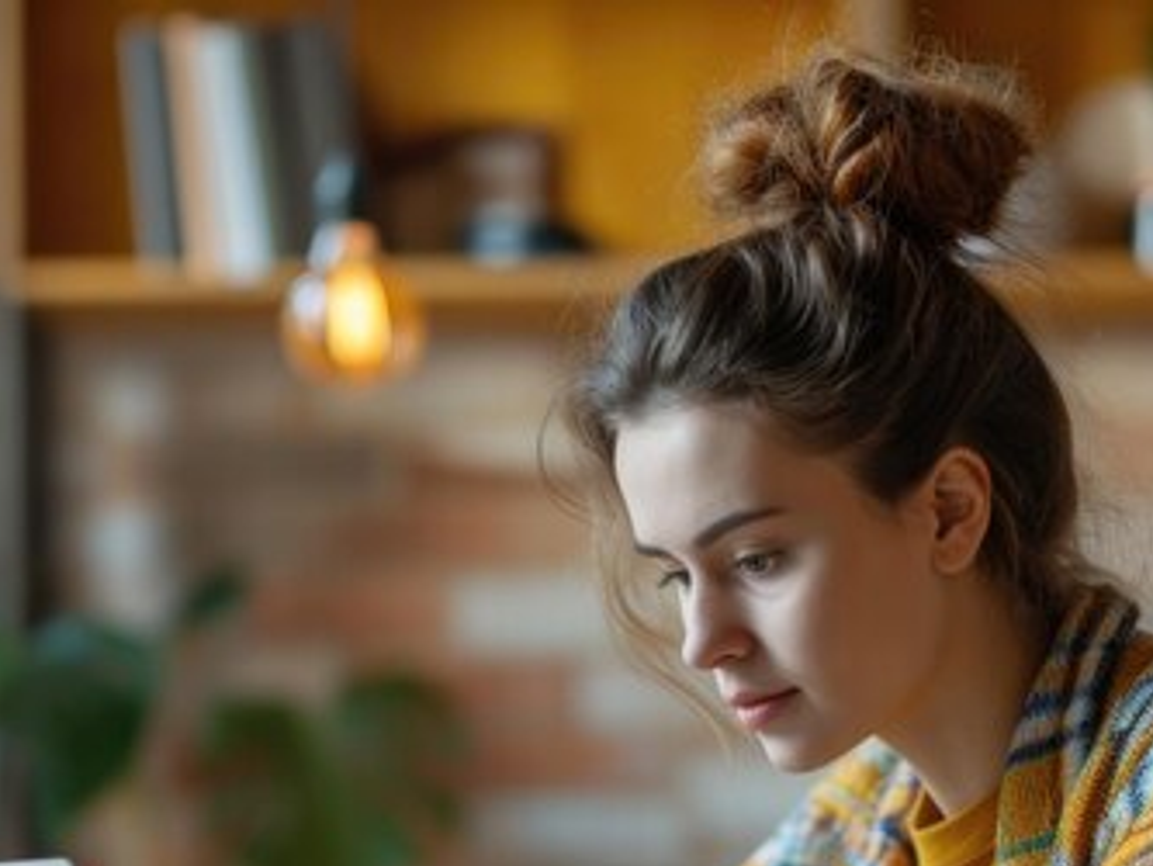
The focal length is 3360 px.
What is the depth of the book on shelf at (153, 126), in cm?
405.5
